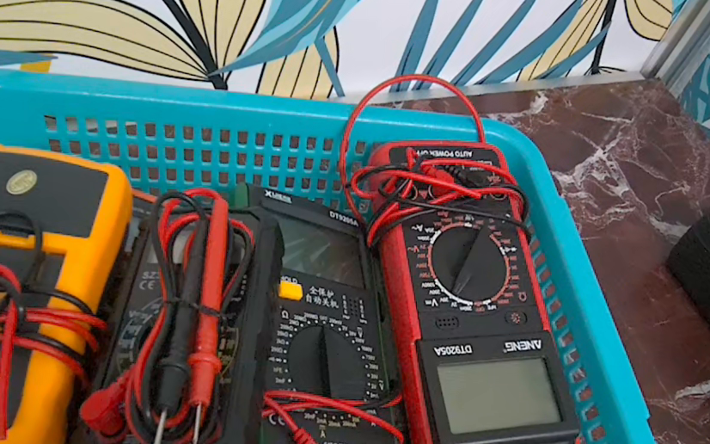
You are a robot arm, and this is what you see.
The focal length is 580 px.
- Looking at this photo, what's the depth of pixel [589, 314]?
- around 316 mm
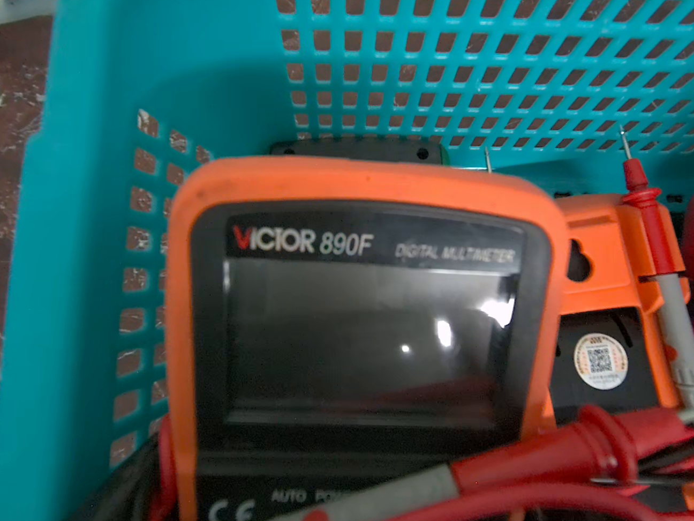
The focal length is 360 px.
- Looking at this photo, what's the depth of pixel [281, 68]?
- around 128 mm
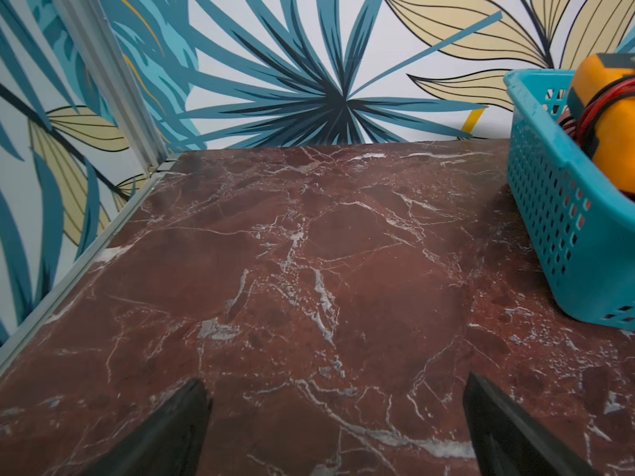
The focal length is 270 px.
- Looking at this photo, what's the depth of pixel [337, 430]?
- around 156 mm
